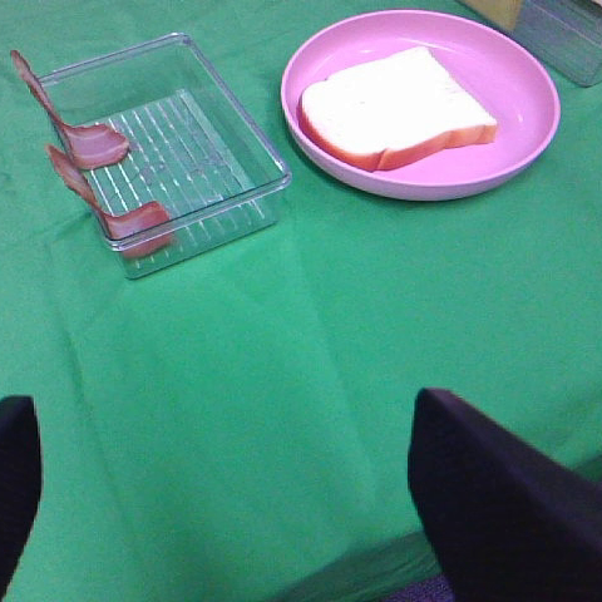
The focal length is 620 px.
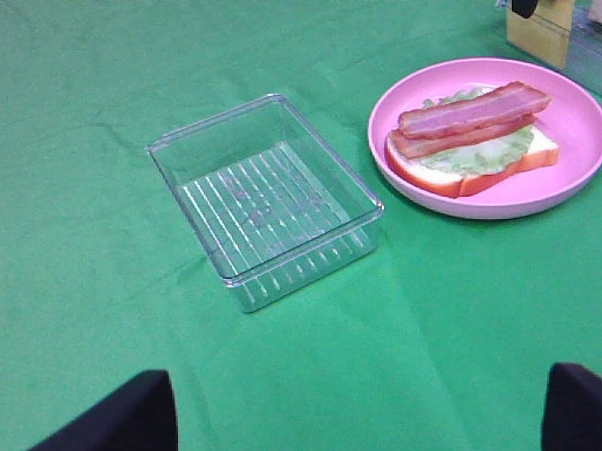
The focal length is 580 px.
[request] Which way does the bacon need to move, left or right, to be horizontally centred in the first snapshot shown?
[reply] right
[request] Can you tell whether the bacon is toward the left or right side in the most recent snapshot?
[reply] right
